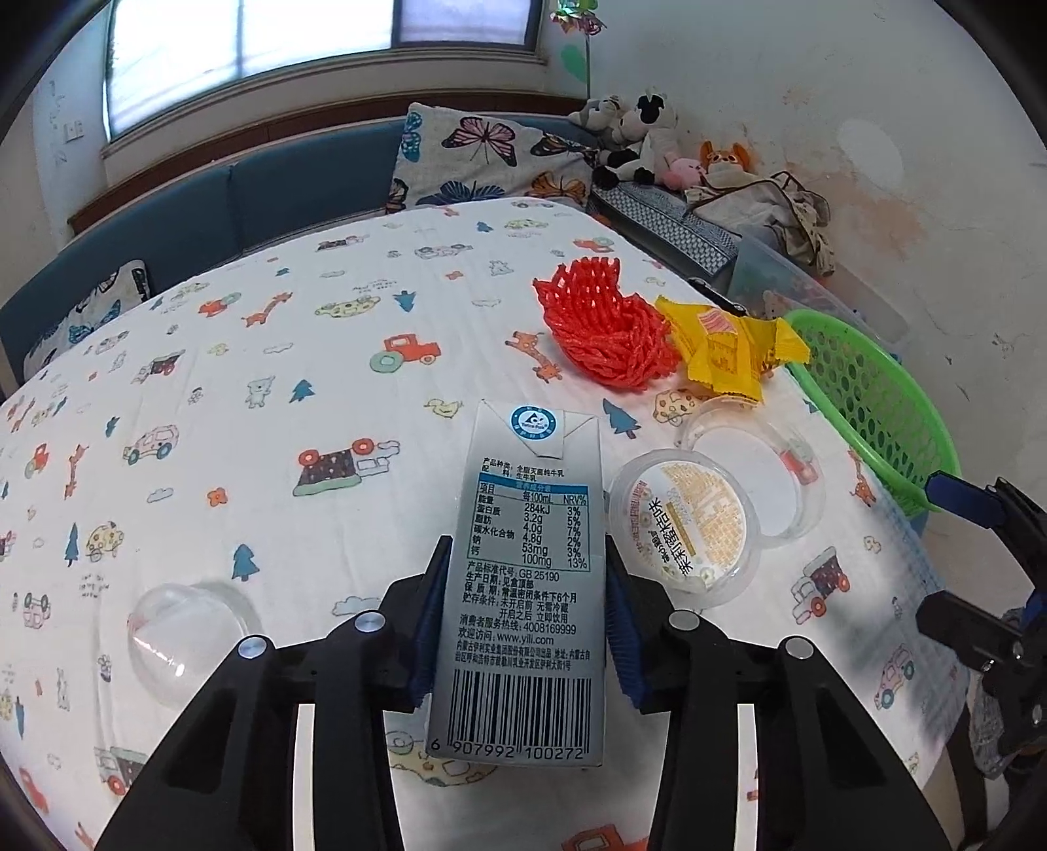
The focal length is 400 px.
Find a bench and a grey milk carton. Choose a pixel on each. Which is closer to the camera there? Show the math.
Bench: pixel (276, 365), depth ≈ 22.7 cm
Grey milk carton: pixel (523, 588), depth ≈ 9.5 cm
Depths: 9.5 < 22.7
Closer: grey milk carton
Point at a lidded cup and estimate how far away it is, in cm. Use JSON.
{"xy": [688, 523], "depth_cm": 15.0}
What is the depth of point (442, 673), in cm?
8.1
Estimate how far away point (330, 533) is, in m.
0.164
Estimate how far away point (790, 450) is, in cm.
22.1
